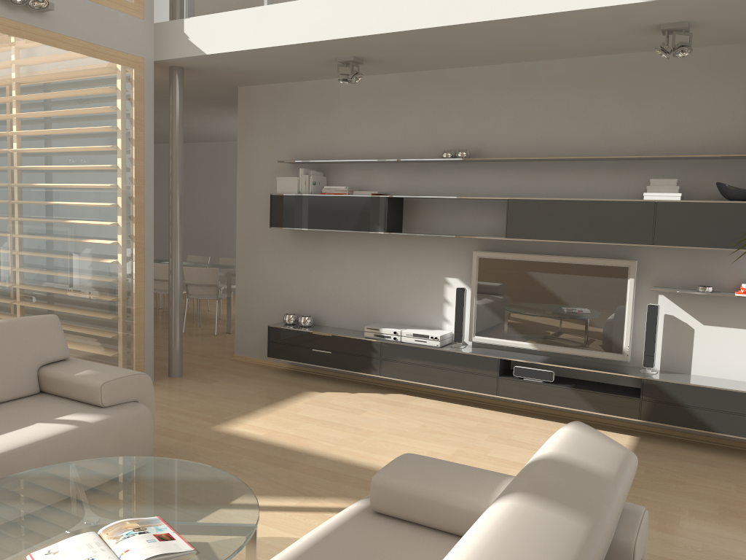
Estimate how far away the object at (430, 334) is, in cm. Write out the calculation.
Edge pixels: (402, 331), (453, 336)
True size ≈ 42.6 cm
Apparent size = sqrt((453 - 402)^2 + (336 - 331)^2) = 51 px
Focal length ≈ 650 px
Depth = focal length * true size / apparent size = 650 * 42.6 / 51 = 542.9 cm
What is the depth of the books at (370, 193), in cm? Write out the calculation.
Edge pixels: (352, 193), (388, 193)
True size ≈ 30.4 cm
Apparent size = 388 - 352 = 36 px
Depth = focal length * true size / apparent size = 650 * 30.4 / 36 = 548.9 cm
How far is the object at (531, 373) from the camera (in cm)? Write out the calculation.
Edge pixels: (513, 371), (554, 377)
True size ≈ 31.6 cm
Apparent size = sqrt((554 - 513)^2 + (377 - 371)^2) = 41 px
Depth = focal length * true size / apparent size = 650 * 31.6 / 41 = 501.0 cm
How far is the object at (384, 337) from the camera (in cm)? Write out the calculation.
Edge pixels: (364, 335), (401, 338)
True size ≈ 32.0 cm
Apparent size = sqrt((401 - 364)^2 + (338 - 335)^2) = 37 px
Depth = focal length * true size / apparent size = 650 * 32.0 / 37 = 562.2 cm
